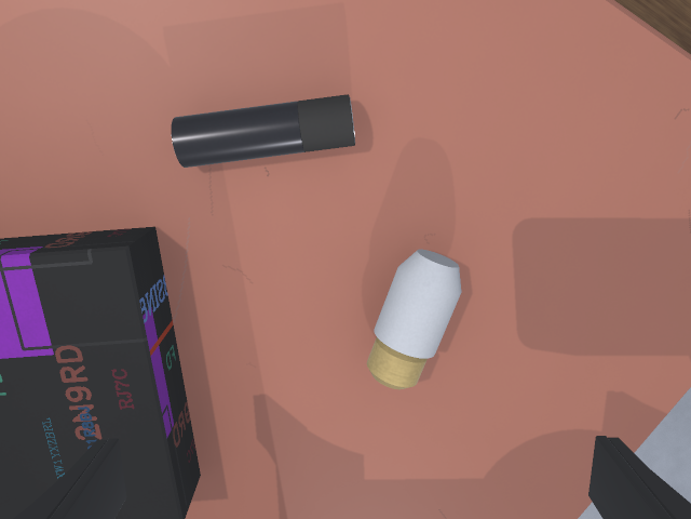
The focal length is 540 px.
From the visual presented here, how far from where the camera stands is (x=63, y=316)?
15.2 cm

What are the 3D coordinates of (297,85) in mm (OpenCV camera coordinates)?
(-14, -50, 158)

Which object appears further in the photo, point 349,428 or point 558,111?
point 349,428

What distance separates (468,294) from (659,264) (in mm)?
62

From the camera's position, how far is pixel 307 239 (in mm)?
172

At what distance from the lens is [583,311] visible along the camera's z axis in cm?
18.0

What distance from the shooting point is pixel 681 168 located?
0.167 m

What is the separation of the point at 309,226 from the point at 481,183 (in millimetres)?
55

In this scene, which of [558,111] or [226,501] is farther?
[226,501]

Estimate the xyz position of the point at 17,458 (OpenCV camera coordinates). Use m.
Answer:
(-0.100, 0.061, 0.166)

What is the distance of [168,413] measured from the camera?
0.168 meters

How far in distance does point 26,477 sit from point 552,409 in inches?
6.82

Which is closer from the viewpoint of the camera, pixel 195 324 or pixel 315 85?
pixel 315 85

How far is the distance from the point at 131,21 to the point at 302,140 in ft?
0.195

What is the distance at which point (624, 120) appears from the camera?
0.162 metres

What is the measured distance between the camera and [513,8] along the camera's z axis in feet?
0.502

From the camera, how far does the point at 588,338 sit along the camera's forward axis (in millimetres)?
183
